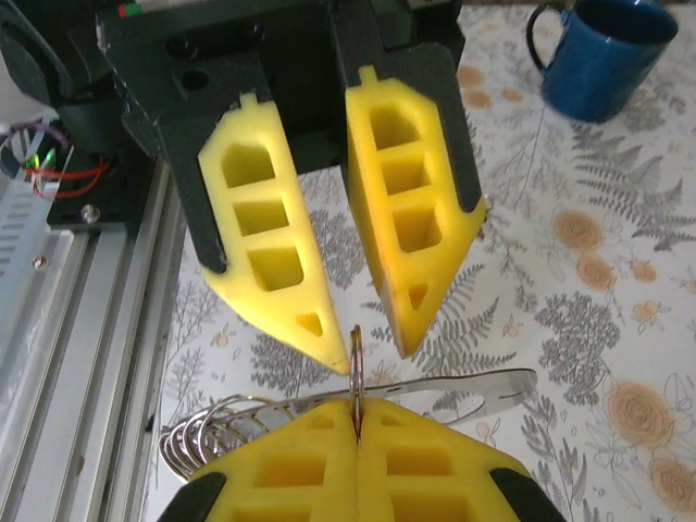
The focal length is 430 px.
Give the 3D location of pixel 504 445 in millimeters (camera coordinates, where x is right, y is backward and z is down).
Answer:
(94, -260, 114)

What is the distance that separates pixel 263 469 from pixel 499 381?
0.24 m

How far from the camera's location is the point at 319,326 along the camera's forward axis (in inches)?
3.79

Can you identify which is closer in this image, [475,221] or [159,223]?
[475,221]

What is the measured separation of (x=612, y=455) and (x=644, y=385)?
56 millimetres

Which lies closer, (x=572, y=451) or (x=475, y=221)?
(x=475, y=221)

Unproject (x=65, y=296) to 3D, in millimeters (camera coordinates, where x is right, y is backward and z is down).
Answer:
(-207, -305, 26)

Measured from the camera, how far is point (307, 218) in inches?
3.74

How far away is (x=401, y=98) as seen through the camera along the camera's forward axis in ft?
0.32

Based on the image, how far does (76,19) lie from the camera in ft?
0.87

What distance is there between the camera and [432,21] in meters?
0.12

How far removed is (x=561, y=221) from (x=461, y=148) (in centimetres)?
29.8

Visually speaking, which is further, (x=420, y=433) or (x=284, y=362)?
(x=284, y=362)

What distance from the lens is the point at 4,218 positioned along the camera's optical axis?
34.1cm

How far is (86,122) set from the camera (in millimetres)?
324

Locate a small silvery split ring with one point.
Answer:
[355, 359]

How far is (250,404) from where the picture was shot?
0.27 metres

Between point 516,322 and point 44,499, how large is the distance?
31.3 centimetres
